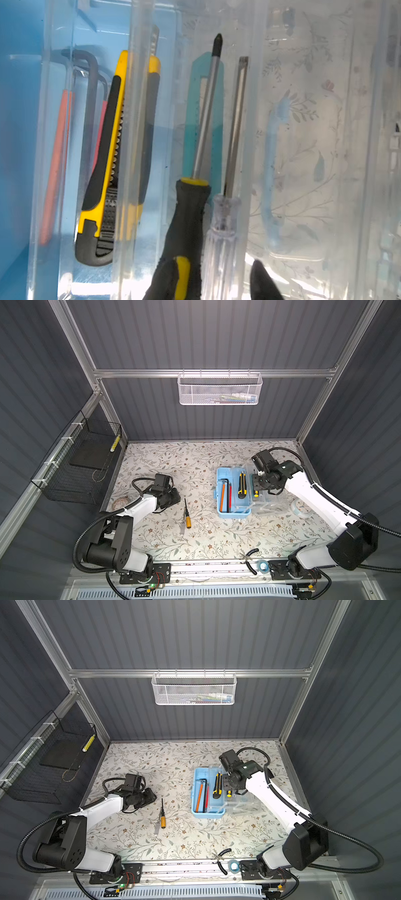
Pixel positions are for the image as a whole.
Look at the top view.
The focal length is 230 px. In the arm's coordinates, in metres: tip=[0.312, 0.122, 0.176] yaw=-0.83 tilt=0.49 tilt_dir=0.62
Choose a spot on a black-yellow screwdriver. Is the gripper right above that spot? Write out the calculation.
Black-yellow screwdriver: at (189, 220)
Going straight down, the gripper lands at: (209, 249)
Offset right in the image ≈ -0.010 m
Offset up in the image ≈ 0.014 m
Image right, in the arm's axes = (cos(yaw), sin(yaw)) = (cos(-0.83), sin(-0.83)) = (0.675, -0.738)
Image up, in the arm's axes = (-sin(yaw), cos(yaw)) = (0.738, 0.675)
Move = offset right × image right + offset up × image up = -0.010 × (0.675, -0.738) + 0.014 × (0.738, 0.675) = (0.004, 0.017) m
New position = tip + move = (0.312, 0.122) + (0.004, 0.017) = (0.316, 0.139) m
Distance to move = √(0.004² + 0.017²) = 0.017 m
Lined up (within 0.02 m)? 0.017 < 0.02, so yes
